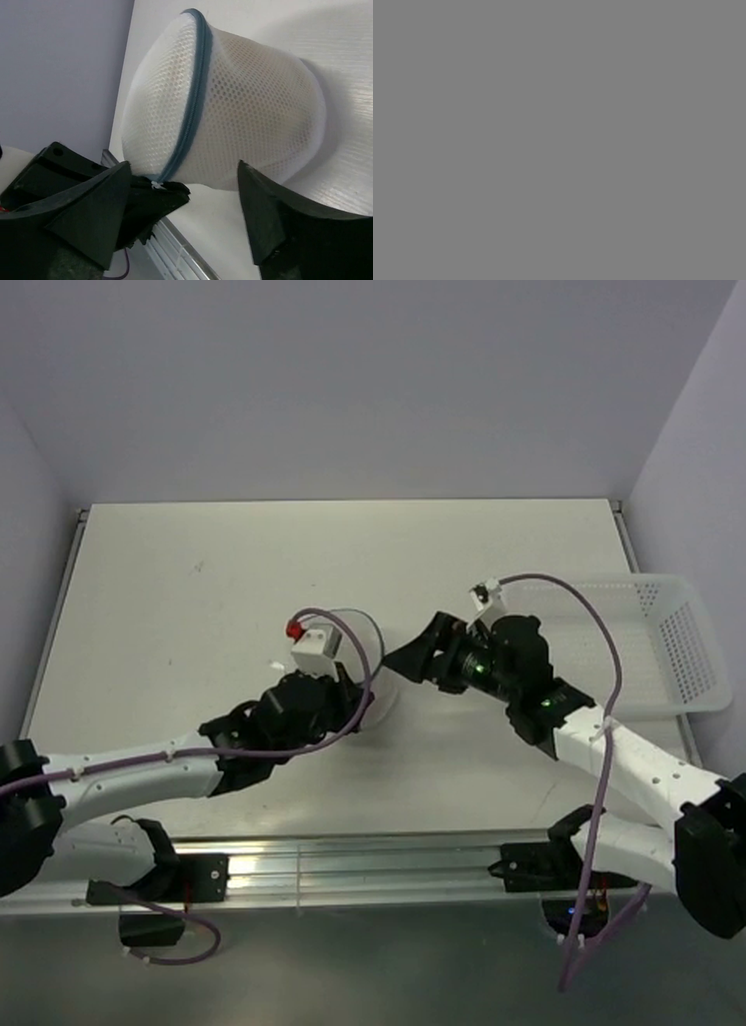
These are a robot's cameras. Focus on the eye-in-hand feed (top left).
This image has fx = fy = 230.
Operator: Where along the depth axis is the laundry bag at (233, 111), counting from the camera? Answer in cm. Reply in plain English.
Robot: The camera sees the laundry bag at (233, 111) at a depth of 16.0cm.
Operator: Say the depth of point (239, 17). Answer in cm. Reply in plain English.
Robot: Relative to the camera, point (239, 17) sits at a depth of 33.3cm.
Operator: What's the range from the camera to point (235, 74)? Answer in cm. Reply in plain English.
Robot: Point (235, 74) appears at a camera distance of 16.0cm.
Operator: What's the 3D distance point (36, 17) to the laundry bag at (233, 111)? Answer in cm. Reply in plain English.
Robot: The direct distance between point (36, 17) and the laundry bag at (233, 111) works out to 66.5cm.
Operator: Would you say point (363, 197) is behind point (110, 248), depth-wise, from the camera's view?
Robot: Yes
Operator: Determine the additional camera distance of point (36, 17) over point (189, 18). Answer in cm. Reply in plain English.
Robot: Taking point (189, 18) as the reference, point (36, 17) is farther away by 41.6cm.
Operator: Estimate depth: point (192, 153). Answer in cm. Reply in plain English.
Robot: The camera is separated from point (192, 153) by 16.2cm.
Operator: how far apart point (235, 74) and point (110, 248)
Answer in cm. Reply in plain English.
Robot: From point (235, 74) to point (110, 248) it is 13.1cm.
